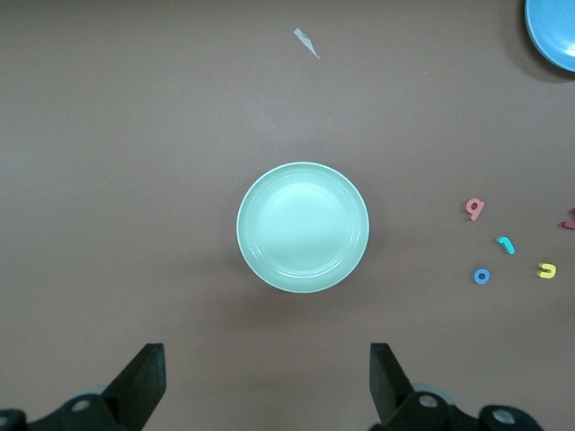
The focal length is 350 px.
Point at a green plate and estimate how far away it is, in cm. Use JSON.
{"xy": [302, 228], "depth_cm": 54.1}
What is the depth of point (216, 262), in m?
0.553
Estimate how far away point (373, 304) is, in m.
0.563
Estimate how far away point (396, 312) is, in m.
0.565
